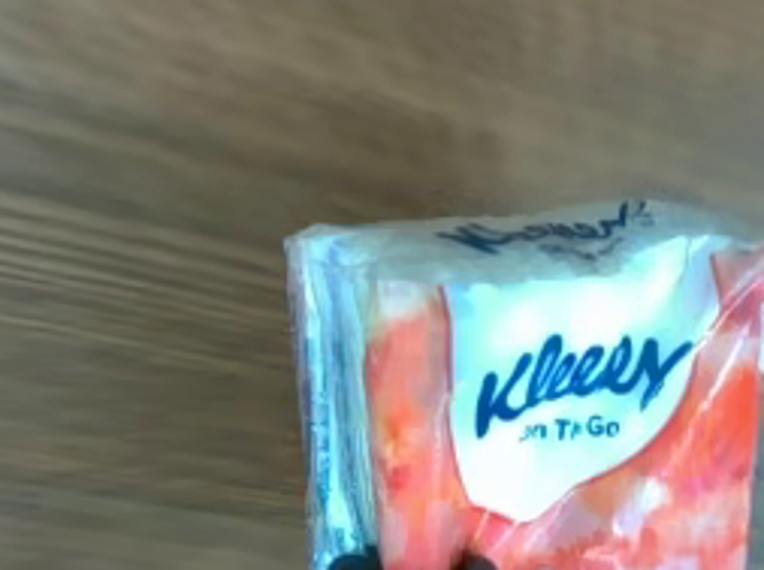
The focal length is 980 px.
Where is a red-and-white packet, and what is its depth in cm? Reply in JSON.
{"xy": [529, 348], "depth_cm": 8.9}
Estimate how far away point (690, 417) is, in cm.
10.0
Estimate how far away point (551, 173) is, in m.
0.148
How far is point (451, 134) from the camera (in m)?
0.144
